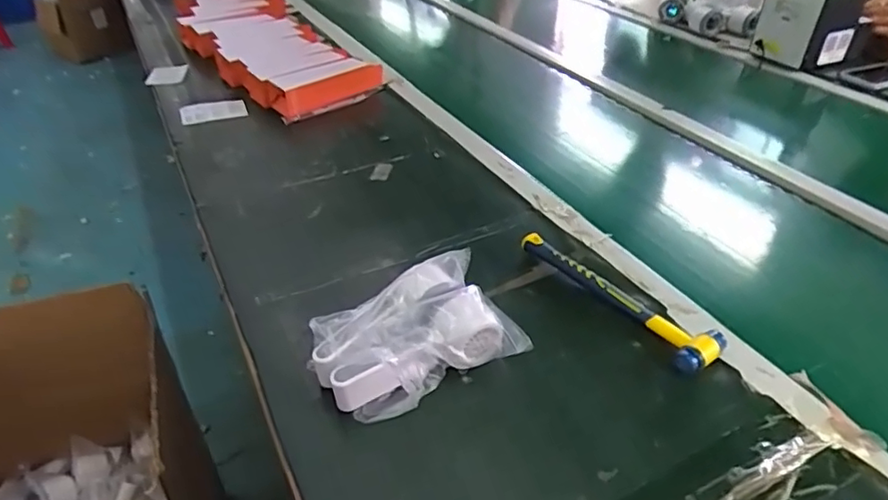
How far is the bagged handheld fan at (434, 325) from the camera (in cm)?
55.7
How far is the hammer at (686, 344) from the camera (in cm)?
63.1
